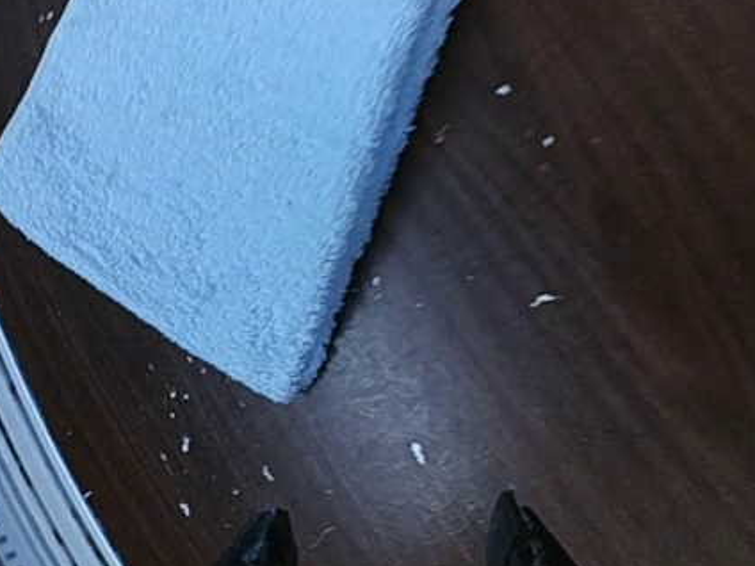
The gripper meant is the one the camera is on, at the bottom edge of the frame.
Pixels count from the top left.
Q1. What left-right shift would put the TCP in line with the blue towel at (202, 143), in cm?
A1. 7.0 cm left

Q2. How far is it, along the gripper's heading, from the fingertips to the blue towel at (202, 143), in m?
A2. 0.149 m

